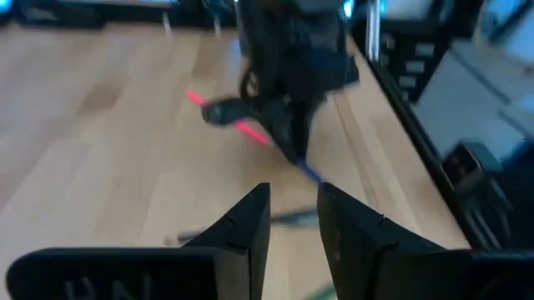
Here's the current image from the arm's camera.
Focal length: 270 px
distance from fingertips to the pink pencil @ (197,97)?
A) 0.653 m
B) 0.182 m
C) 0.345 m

C

